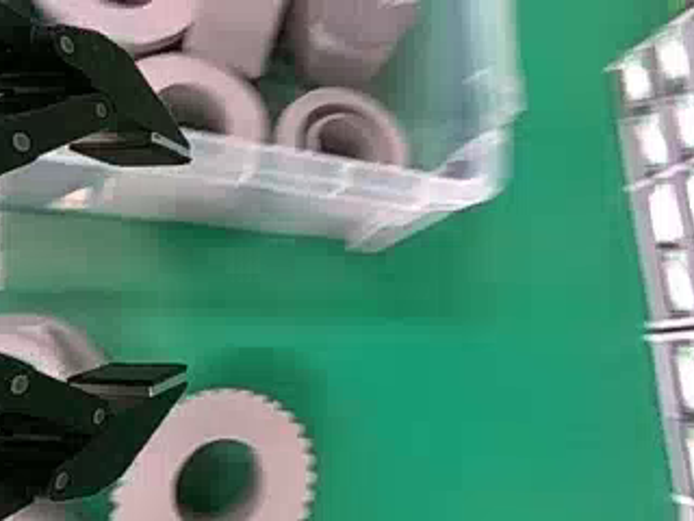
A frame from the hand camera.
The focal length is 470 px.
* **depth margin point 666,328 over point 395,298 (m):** 0.077
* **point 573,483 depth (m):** 0.404
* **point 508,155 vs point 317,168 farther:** point 508,155
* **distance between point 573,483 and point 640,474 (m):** 0.088
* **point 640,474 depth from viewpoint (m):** 0.431
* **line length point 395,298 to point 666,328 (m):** 0.310
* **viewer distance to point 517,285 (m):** 0.434
